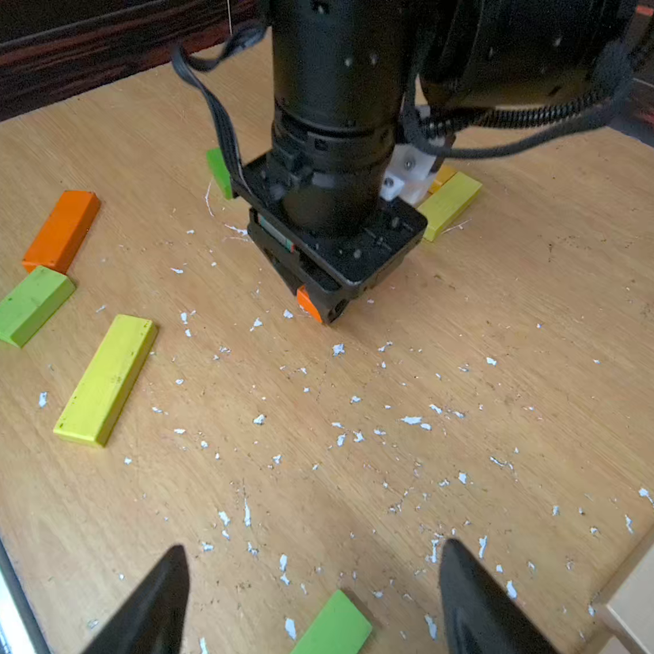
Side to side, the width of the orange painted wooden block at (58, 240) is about 4cm.
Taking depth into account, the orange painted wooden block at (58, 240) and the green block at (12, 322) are 8cm apart.
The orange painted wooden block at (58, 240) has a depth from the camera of 33cm.
